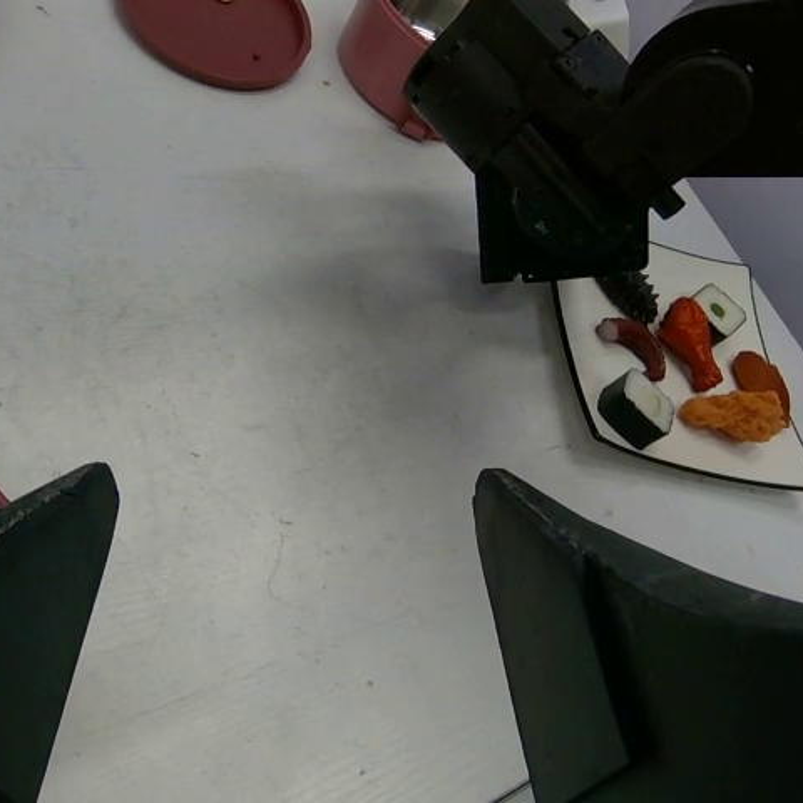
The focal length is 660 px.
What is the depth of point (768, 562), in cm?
45.4
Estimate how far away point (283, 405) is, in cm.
36.6
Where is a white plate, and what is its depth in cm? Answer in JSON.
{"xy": [780, 464], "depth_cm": 50.7}
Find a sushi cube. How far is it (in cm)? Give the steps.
Location: (634, 405)
Edges: (612, 383), (664, 435)
Size in pixels = sqrt((664 - 612)**2 + (435 - 383)**2) = 74 px
True size ~ 4.6 cm
Depth = focal length * true size / size in pixels = 660 * 4.6 / 74 = 41.0 cm
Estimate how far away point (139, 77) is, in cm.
43.9
